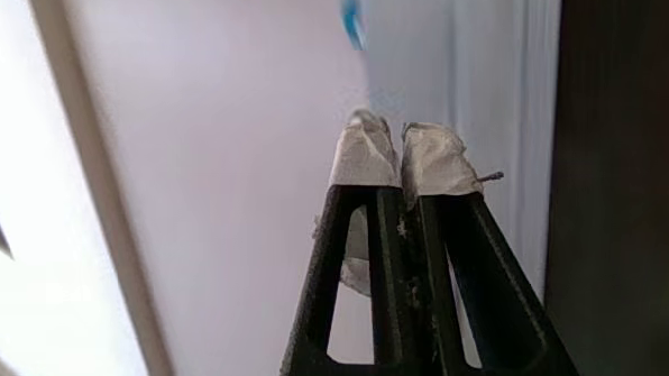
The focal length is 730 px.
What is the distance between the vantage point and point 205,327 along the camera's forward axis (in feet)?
3.033

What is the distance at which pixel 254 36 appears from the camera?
1.977ft

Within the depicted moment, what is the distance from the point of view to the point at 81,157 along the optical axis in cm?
91.1

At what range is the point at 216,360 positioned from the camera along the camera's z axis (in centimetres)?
95.5

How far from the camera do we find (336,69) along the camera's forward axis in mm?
559

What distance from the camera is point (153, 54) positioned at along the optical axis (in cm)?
71.0

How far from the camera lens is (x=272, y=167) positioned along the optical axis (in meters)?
0.672

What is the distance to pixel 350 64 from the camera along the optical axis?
54.8 cm

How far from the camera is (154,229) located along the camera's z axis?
88.8 centimetres
